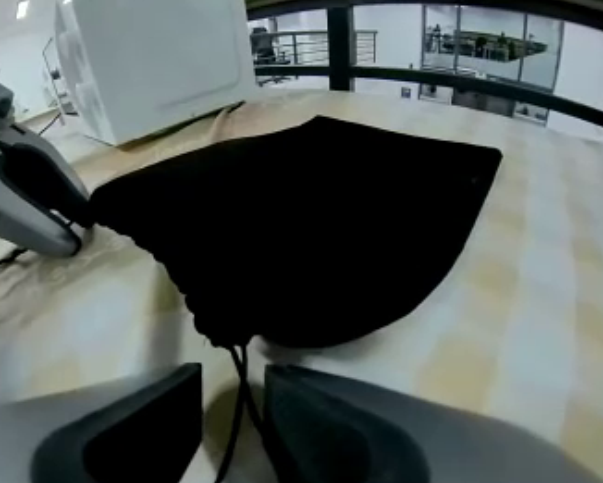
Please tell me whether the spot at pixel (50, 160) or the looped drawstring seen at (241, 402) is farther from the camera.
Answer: The farther one is the spot at pixel (50, 160).
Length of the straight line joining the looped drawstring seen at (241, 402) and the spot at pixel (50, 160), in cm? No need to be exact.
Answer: It's about 24cm.
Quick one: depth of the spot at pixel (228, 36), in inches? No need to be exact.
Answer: Somewhere near 15in.
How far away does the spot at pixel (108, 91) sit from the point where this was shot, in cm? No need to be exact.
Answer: About 28cm.
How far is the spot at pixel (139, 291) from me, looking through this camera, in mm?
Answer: About 145mm.
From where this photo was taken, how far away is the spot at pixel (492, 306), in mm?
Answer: Somewhere near 139mm.
